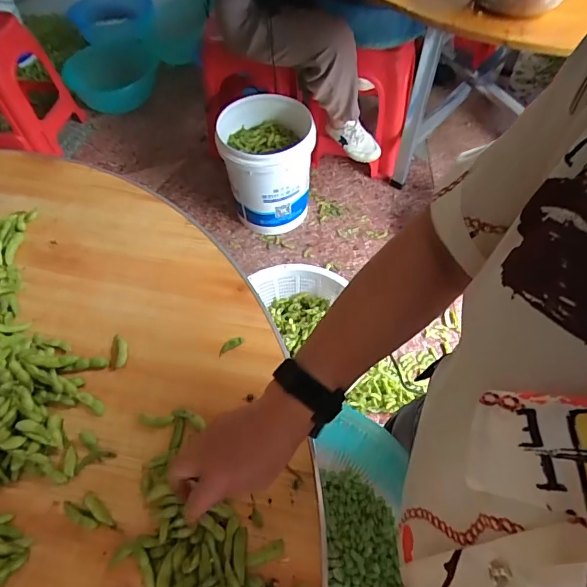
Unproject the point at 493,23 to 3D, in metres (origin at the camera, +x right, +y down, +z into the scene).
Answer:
(0.397, -0.537, 0.871)

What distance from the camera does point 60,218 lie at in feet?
2.141

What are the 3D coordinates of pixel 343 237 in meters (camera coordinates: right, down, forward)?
(0.180, -0.202, 1.588)

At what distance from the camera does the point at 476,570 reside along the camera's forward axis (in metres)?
0.228

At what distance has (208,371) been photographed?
515 millimetres

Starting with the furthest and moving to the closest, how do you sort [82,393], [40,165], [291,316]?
1. [291,316]
2. [40,165]
3. [82,393]

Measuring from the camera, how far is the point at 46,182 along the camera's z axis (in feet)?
2.270

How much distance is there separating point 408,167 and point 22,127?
151.6 centimetres

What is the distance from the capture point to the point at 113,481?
1.467 ft

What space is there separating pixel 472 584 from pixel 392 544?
46.1cm

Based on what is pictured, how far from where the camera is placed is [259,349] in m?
0.528

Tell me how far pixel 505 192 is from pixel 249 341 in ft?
1.128

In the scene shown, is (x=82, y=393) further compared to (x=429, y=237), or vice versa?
(x=82, y=393)

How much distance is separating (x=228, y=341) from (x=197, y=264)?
0.425 ft

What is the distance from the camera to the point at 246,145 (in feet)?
4.613

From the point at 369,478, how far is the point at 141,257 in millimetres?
478

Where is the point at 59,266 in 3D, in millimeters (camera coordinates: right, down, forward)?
(-321, -37, 599)

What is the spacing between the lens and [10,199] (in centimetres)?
67.0

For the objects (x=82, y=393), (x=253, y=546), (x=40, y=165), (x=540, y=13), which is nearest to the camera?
(x=253, y=546)

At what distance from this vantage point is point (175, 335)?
54.1 cm

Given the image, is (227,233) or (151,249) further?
(227,233)

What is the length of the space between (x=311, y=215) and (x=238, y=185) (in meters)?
0.351

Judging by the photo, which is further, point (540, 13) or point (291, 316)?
point (291, 316)
